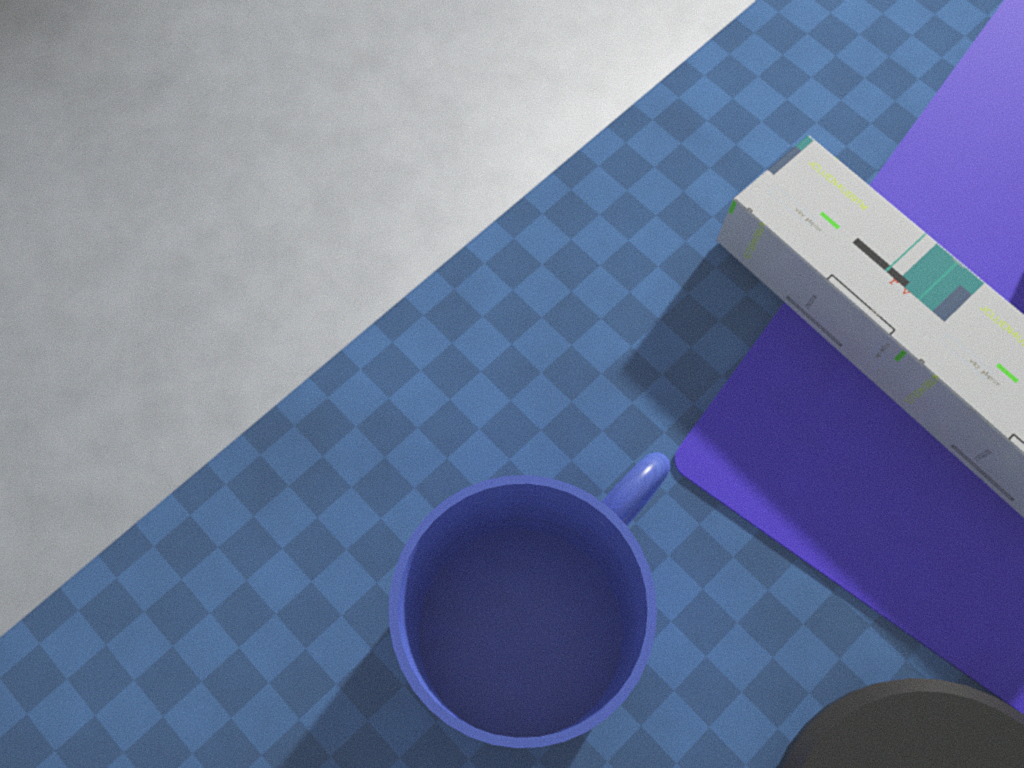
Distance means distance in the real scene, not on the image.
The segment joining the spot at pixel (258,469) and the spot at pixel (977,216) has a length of 14 in.
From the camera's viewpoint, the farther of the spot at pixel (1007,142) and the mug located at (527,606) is the spot at pixel (1007,142).
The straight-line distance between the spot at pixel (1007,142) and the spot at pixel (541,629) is 13 in.
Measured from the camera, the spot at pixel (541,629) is 15 in away.
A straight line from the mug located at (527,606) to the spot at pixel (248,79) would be 54 in long.
